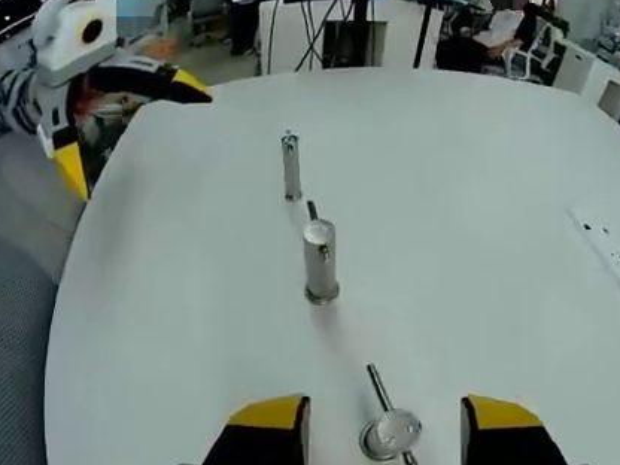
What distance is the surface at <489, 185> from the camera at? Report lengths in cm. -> 30.8 cm
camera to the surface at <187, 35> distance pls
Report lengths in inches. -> 148.9 in
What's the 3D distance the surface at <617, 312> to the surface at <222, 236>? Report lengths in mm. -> 383 mm
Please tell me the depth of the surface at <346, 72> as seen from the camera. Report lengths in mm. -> 549 mm
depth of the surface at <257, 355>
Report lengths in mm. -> 198 mm
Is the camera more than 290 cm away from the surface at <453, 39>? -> no
